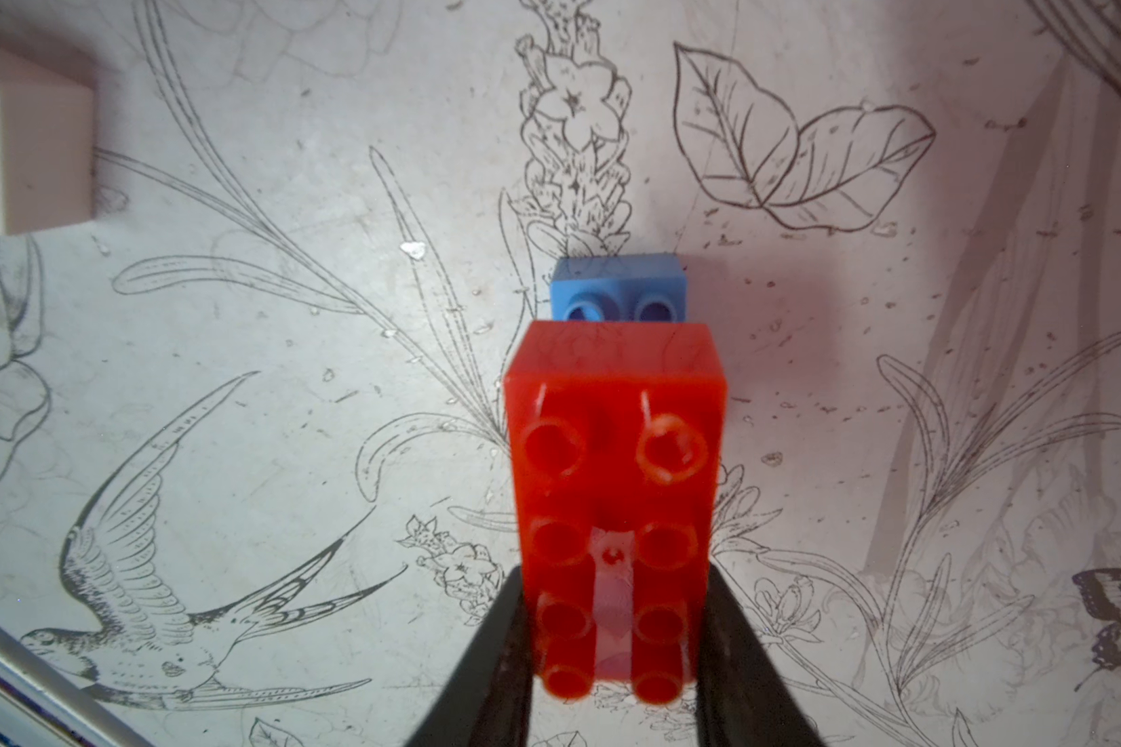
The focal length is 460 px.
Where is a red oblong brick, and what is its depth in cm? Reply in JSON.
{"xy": [615, 470], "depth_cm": 6.7}
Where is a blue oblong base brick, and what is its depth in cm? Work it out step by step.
Location: (618, 287)
Edge pixels: (549, 287), (687, 287)
Size in pixels = 687 - 549 = 138 px
Physical size ≈ 3.2 cm
Depth = focal length * physical size / size in pixels = 460 * 3.2 / 138 = 10.7 cm
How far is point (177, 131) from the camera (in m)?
0.110
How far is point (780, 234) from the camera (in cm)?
12.0
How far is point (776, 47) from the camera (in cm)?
10.4
